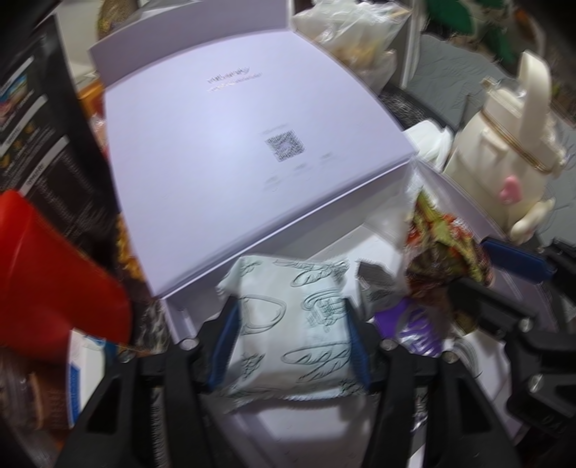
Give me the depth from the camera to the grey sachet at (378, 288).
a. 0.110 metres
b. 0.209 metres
a
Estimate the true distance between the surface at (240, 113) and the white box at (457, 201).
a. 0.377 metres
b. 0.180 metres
b
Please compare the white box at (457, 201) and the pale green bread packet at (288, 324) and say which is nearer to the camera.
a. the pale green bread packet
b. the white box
a
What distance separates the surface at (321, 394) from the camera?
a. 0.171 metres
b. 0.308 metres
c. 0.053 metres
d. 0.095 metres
d
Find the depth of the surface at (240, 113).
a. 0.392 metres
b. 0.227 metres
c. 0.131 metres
c
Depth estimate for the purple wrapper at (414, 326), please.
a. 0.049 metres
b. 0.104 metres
b
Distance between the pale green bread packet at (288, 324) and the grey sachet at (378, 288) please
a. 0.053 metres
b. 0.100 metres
a
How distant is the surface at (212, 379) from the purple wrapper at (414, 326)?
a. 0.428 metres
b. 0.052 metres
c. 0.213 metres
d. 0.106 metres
d
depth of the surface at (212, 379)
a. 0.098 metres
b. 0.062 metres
b
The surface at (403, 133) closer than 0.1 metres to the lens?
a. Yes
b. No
b
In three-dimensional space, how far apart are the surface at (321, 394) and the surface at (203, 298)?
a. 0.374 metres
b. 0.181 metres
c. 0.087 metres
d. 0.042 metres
c
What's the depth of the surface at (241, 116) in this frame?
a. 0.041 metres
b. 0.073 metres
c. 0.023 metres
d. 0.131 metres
d
